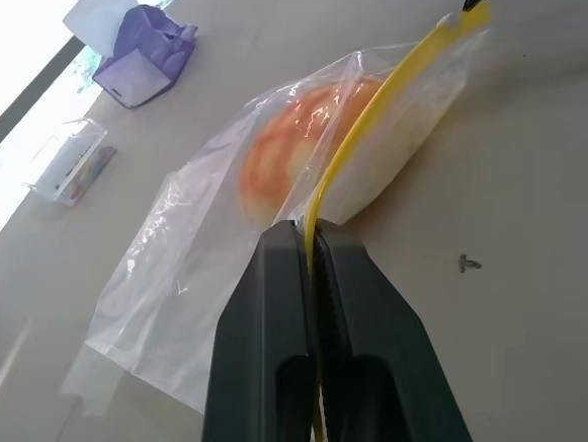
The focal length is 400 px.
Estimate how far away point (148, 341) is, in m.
0.219
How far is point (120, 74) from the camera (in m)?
0.476
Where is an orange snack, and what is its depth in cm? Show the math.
Location: (280, 152)
Edges: (241, 202), (359, 80)
Span in the image = sqrt((359 - 241)^2 + (202 - 80)^2) = 170 px
Real span ≈ 8.1 cm
Distance = focal length * real span / span in the image = 400 * 8.1 / 170 = 19.1 cm
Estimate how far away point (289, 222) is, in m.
0.092
